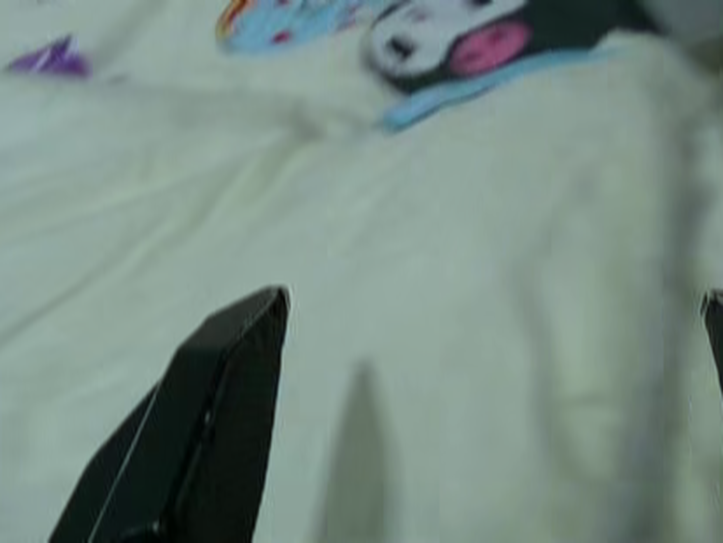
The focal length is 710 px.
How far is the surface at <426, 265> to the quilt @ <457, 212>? About 1.6 cm apart.
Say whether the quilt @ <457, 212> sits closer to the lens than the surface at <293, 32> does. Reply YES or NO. YES
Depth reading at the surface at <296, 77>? The surface at <296, 77> sits about 39.1 cm away.
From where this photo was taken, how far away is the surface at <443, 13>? About 39.4 cm from the camera.
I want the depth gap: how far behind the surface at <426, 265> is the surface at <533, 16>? The surface at <533, 16> is 20.9 cm farther back.
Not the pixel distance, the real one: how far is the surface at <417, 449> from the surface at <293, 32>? Somewhere around 34.9 cm.
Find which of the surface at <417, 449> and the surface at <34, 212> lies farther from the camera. The surface at <34, 212>.
